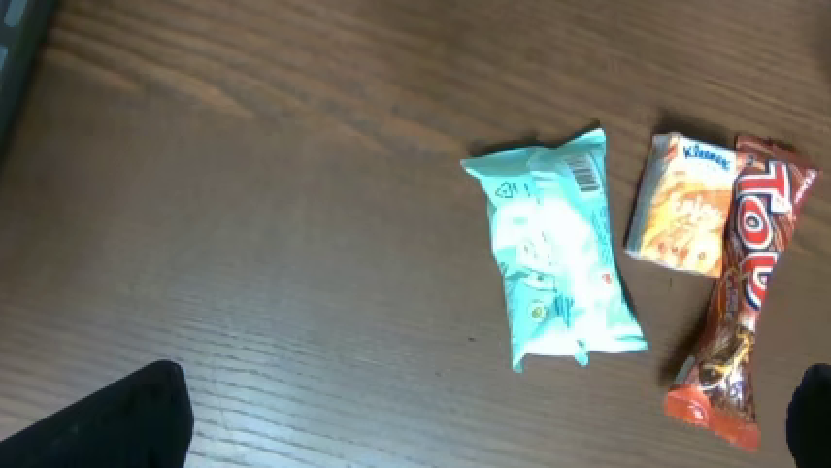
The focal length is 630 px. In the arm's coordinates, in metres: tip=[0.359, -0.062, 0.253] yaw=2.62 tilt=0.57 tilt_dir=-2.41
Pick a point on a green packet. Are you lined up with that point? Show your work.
Green packet: at (544, 183)
Where the gripper would land: (391, 274)
Offset right in the image ~ 0.080 m
Offset up in the image ~ 0.050 m
Image right, in the arm's axes = (cos(yaw), sin(yaw)) = (cos(2.62), sin(2.62)) = (-0.867, 0.498)
Image up, in the arm's axes = (-sin(yaw), cos(yaw)) = (-0.498, -0.867)
Move = offset right * image right + offset up * image up = 0.080 * (-0.867, 0.498) + 0.050 * (-0.498, -0.867) = (-0.094, -0.004) m
Target = tip + move = (0.359, -0.062) + (-0.094, -0.004) = (0.265, -0.066) m
Length of the move = sqrt((-0.094)**2 + (-0.004)**2) = 0.094 m
Lined up (within 0.02 m)? 0.094 >= 0.02, so no
